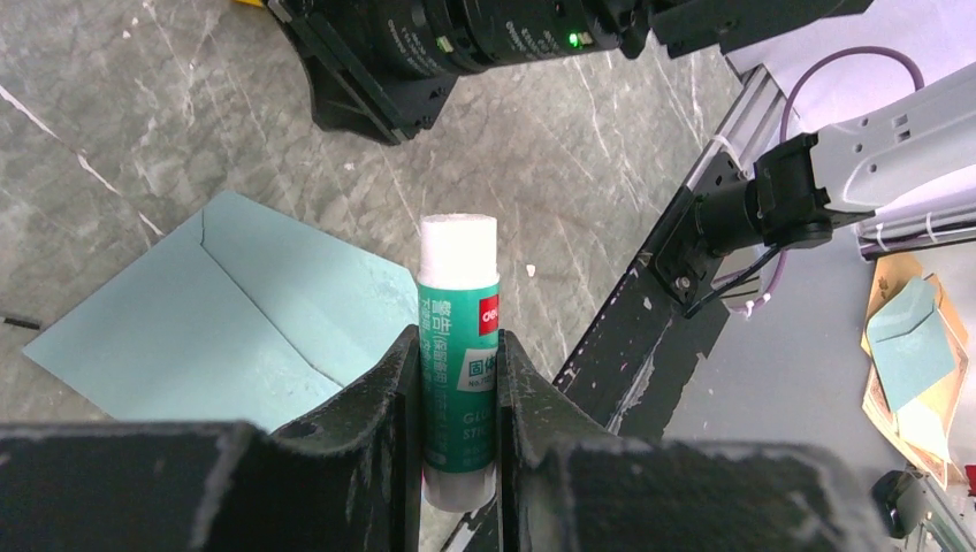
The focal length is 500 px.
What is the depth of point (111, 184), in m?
0.273
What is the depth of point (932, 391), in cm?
71.0
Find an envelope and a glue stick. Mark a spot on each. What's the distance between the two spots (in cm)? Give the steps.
Envelope: at (906, 330), depth ≈ 69.9 cm
Glue stick: at (458, 236), depth ≈ 10.9 cm
Offset across the image ≈ 60.9 cm
Depth offset = 69.9 - 10.9 = 59.0 cm
Distance = √(offset across the image² + depth offset²) = √(60.9² + 59.0²) = 84.8 cm
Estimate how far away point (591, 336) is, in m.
0.423
